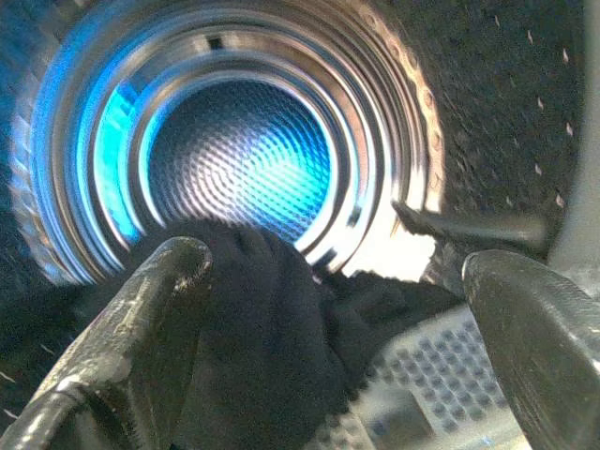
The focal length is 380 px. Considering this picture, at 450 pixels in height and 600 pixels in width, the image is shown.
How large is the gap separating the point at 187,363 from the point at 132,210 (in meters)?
0.56

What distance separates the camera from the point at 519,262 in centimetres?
7.9

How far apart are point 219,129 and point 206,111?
0.03m

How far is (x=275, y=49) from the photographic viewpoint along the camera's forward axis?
0.60m

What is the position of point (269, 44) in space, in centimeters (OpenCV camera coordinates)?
(-5.5, -28.3, 59.8)

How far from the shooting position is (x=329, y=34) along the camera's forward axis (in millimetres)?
573

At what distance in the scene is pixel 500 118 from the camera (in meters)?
0.47

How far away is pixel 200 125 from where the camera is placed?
59.7 cm

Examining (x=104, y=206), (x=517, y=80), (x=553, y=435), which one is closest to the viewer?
(x=553, y=435)

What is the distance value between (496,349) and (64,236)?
0.58 metres

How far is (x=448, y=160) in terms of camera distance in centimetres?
58.7

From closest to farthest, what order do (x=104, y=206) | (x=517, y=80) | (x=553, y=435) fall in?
(x=553, y=435), (x=517, y=80), (x=104, y=206)

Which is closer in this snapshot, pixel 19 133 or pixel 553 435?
pixel 553 435

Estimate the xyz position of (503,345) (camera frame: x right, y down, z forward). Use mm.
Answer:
(42, 26, 80)

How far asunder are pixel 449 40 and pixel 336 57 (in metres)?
0.17

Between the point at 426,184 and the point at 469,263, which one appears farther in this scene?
the point at 426,184

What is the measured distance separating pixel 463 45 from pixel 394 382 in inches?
17.50

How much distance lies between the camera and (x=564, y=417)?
2.51 inches

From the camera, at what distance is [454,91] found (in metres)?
0.53

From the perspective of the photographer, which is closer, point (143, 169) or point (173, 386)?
point (173, 386)

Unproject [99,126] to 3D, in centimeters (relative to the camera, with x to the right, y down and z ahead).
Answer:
(-29.6, -14.2, 54.8)

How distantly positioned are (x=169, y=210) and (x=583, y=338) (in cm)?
59.3

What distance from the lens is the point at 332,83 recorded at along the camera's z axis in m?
0.61
